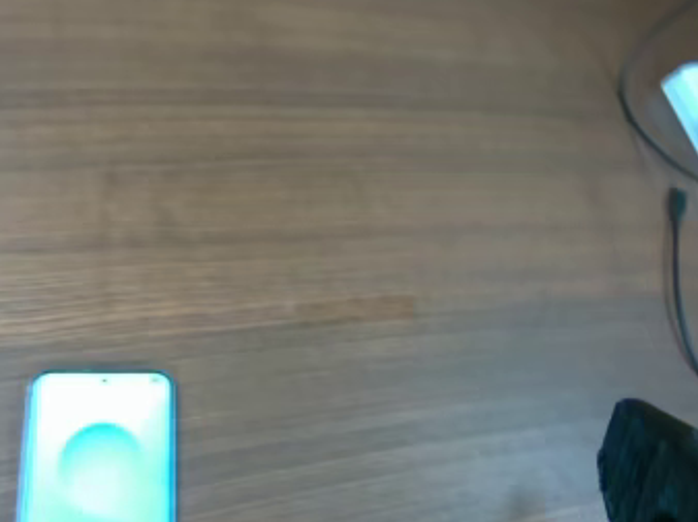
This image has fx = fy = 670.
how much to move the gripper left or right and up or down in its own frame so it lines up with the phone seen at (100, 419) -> 3.5 in to the left, 6.8 in down
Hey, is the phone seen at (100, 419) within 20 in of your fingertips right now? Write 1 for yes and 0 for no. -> 1
